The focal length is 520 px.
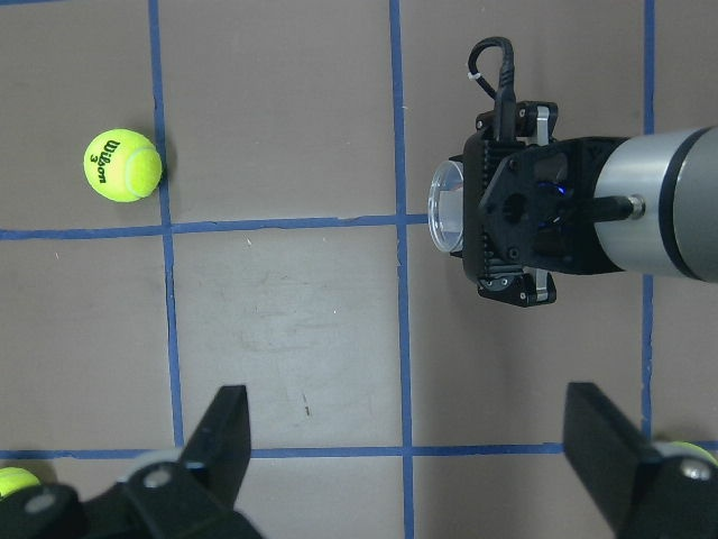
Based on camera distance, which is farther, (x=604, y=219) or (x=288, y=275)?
(x=288, y=275)

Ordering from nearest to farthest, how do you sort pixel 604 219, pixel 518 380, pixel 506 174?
pixel 604 219
pixel 506 174
pixel 518 380

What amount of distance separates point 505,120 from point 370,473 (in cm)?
37.3

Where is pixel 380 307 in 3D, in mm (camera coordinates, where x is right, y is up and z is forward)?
(17, -39, 521)

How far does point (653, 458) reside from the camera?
0.11 meters

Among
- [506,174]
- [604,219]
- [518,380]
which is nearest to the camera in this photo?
[604,219]

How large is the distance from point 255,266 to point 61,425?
26.4 centimetres

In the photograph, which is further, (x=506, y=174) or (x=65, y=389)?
(x=65, y=389)

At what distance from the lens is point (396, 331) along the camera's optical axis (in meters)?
0.52

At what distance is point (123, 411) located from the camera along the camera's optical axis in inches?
21.10

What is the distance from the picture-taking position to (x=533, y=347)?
0.52 metres

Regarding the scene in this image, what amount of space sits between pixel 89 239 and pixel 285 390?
25.4 centimetres

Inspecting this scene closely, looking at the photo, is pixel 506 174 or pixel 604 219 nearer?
pixel 604 219

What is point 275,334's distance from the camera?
527 millimetres

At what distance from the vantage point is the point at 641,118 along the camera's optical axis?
1.673 ft

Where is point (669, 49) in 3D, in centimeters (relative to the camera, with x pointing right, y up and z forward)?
(30.1, 21.6, 51.0)

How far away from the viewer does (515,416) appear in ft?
1.70

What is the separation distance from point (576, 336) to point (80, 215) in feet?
1.69

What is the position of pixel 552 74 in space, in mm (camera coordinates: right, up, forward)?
(187, 193, 515)

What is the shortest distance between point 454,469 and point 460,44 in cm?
42.1

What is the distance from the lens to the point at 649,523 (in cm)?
9.2

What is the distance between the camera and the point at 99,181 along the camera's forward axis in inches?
18.57

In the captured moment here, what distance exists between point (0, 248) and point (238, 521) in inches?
22.75
